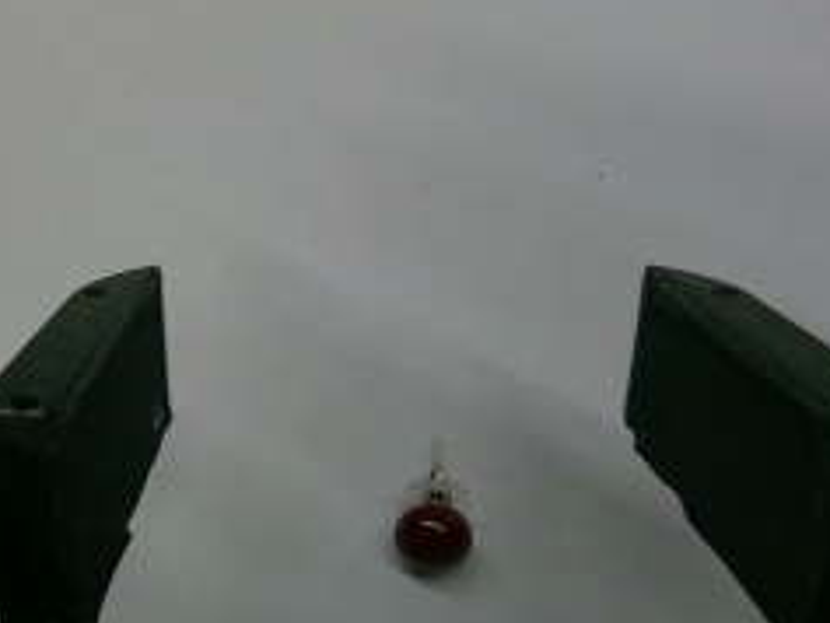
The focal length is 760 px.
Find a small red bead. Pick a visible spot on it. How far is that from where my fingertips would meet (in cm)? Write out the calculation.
Where the fingertips would meet: at (391, 309), depth ≈ 11.2 cm
Small red bead: at (432, 530), depth ≈ 11.4 cm
Ahead = object depth - fingertip depth = 11.4 - 11.2 = 0.2 cm
Right of the fingertips ≈ 0.6 cm
Down from the fingertips ≈ 3.3 cm
Distance = √(ahead² + right² + down²) = √(0.2² + 0.6² + 3.3²) = 3.4 cm
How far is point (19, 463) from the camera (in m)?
0.063
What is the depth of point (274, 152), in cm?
15.8
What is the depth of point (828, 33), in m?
0.164
